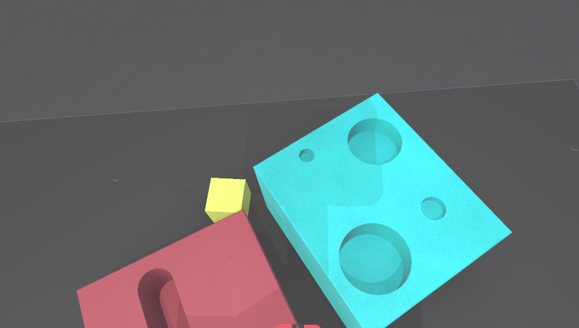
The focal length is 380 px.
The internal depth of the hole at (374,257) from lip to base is 16 mm.
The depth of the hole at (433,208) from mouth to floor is 4 mm.
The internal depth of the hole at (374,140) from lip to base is 12 mm.
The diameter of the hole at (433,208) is 10 mm.
